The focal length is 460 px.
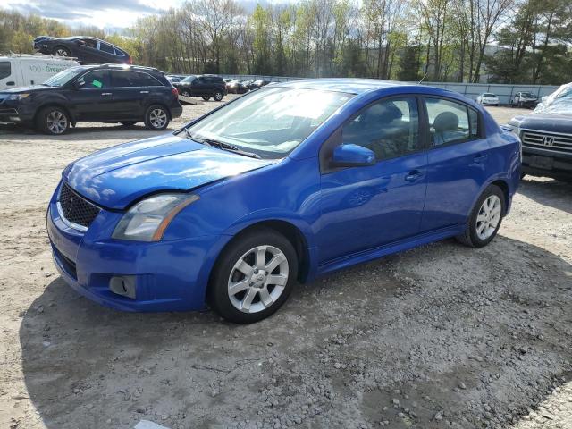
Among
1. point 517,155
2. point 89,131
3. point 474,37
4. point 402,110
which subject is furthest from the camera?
point 474,37

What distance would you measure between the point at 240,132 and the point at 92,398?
2.19 metres

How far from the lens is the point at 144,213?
2.71 m

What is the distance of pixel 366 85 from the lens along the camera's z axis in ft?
12.8

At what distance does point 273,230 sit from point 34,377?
161 centimetres

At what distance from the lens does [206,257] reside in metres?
2.76

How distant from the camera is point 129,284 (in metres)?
2.71

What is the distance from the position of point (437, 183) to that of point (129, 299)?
2.71 metres

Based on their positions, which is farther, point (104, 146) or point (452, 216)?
point (104, 146)

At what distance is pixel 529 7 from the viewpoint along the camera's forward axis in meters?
54.8

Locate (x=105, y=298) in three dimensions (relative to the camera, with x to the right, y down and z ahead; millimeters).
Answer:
(-1084, 508, 2758)

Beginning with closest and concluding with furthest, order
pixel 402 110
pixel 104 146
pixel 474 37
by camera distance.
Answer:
1. pixel 402 110
2. pixel 104 146
3. pixel 474 37

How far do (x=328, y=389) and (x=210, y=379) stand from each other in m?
0.66

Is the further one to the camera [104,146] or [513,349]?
[104,146]

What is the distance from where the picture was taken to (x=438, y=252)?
183 inches

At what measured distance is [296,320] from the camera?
3230mm

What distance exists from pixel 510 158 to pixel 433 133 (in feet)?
4.39

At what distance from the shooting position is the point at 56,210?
3.20 metres

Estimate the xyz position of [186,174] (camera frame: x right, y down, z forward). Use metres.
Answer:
(-0.64, -0.25, 2.93)

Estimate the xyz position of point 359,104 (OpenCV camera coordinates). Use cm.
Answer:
(56, -84, 350)

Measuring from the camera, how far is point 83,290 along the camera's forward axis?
9.34 ft

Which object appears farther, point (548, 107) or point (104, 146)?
point (104, 146)

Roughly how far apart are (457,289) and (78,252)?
2961 millimetres
